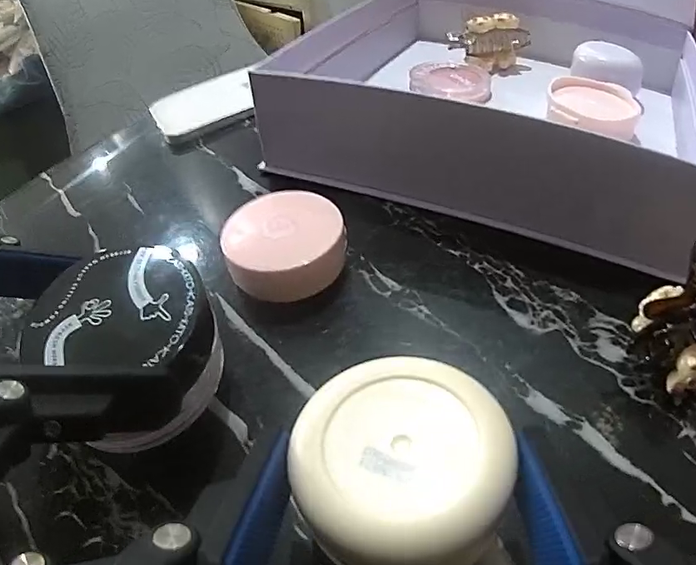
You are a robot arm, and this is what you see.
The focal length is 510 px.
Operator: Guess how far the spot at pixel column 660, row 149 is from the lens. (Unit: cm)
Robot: Roughly 26cm
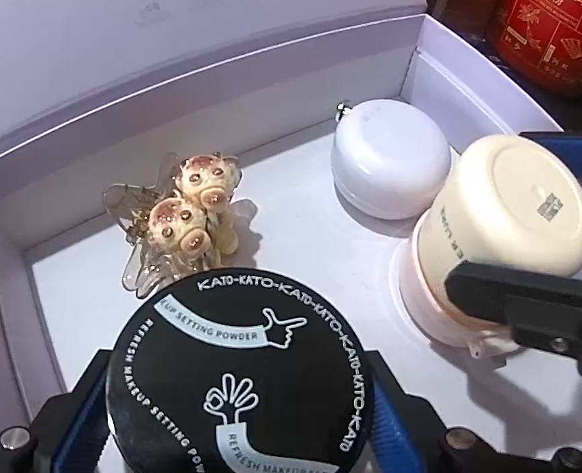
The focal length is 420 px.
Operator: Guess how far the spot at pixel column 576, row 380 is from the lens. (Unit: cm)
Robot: Roughly 15cm
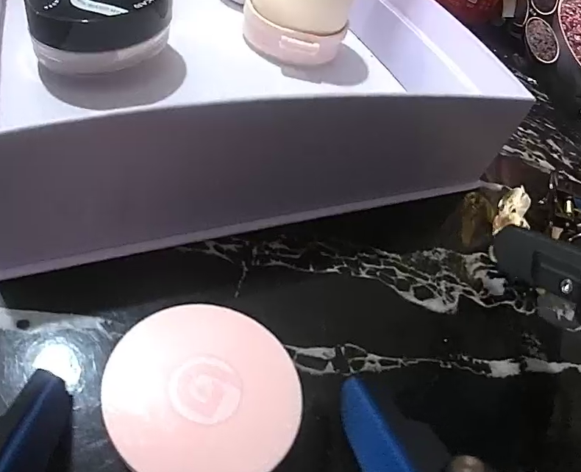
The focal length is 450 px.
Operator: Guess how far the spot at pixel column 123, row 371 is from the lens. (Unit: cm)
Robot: Roughly 10cm
